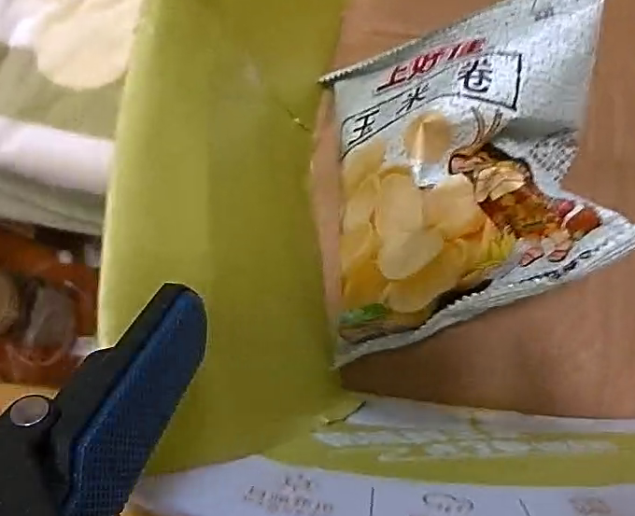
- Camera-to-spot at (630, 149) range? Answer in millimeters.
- The camera is 229 mm from the spot at (630, 149).
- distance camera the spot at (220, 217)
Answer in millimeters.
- Close to 158 mm.
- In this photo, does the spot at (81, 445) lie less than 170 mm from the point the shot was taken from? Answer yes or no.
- yes
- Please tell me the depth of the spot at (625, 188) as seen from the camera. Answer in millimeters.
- Roughly 228 mm.
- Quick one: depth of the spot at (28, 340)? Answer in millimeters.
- Close to 960 mm.
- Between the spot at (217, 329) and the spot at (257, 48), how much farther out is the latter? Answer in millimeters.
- Depth difference is 39 mm.
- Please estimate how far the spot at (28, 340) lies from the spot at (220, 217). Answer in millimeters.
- Somewhere around 966 mm.
